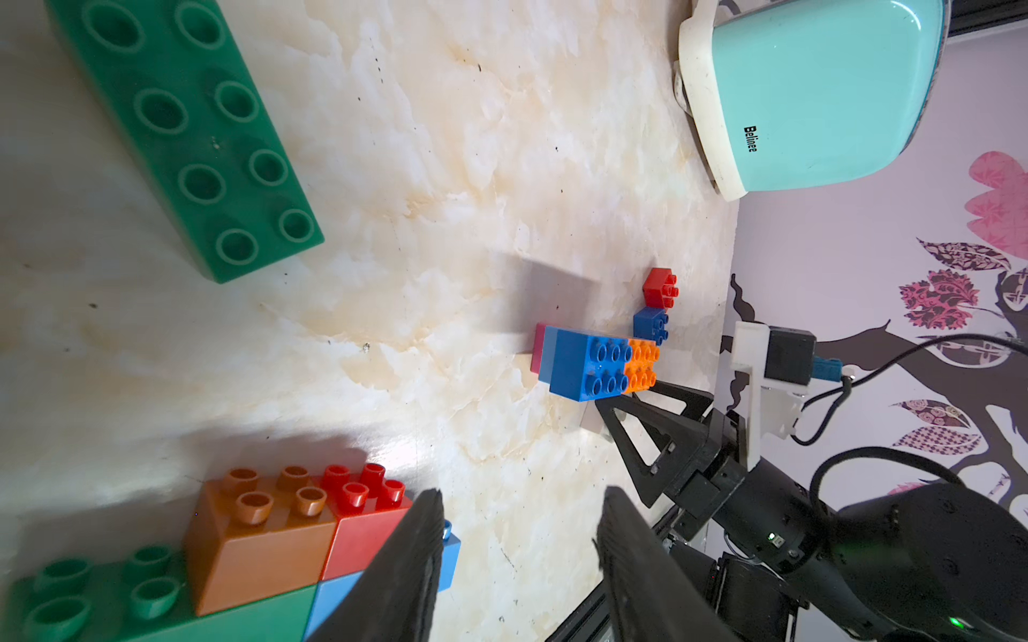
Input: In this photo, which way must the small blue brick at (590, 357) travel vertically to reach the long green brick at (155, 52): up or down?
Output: Up.
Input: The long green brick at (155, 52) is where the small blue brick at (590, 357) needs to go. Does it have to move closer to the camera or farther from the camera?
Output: Closer.
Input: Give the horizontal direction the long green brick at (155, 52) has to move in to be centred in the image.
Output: Right.
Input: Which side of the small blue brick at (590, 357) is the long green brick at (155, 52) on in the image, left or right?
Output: Left.
